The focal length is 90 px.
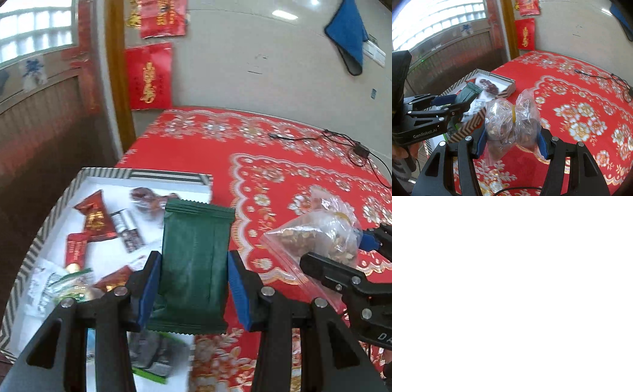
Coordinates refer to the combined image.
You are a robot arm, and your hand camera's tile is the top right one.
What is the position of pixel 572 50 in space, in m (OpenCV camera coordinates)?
(0.392, -0.311, 0.447)

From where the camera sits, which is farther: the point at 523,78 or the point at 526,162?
the point at 523,78

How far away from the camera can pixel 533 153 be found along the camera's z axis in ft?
0.517

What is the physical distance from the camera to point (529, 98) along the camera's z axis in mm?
114

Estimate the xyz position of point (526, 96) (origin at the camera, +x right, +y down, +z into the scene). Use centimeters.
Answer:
(1.9, -0.3, 11.7)

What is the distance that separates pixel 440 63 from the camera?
36.8 centimetres

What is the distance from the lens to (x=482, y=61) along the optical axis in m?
0.585

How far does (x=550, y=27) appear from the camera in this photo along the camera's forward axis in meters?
0.439

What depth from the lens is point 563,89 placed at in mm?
273

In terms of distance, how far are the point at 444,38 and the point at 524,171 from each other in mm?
614

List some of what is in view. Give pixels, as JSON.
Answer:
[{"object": "yellow rubber band", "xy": [514, 114]}]

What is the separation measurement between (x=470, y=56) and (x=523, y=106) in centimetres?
55.0

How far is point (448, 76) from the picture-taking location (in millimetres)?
441

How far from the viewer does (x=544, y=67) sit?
1.274ft

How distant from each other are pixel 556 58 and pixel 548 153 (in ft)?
1.772

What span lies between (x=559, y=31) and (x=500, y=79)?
1.683 feet

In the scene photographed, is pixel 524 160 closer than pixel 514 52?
Yes

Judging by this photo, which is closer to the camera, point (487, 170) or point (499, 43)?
point (487, 170)
